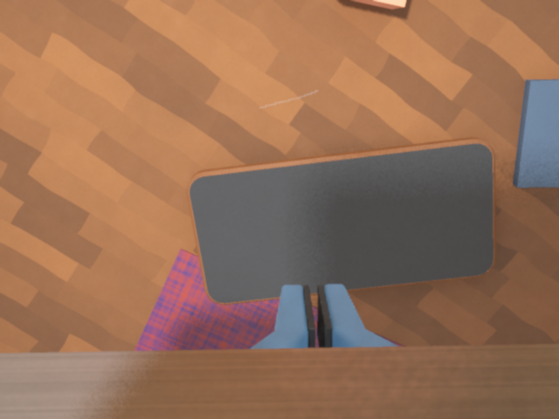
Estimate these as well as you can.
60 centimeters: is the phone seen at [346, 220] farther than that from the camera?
no
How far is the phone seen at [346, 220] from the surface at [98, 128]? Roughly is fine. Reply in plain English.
Roughly 14 centimeters.
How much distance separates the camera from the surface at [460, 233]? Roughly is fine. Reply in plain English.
That's 29 centimeters.
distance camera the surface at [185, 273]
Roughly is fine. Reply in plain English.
Approximately 31 centimeters.
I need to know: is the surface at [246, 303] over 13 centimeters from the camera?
yes
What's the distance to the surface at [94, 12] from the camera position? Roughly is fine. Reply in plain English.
Estimated at 27 centimeters.
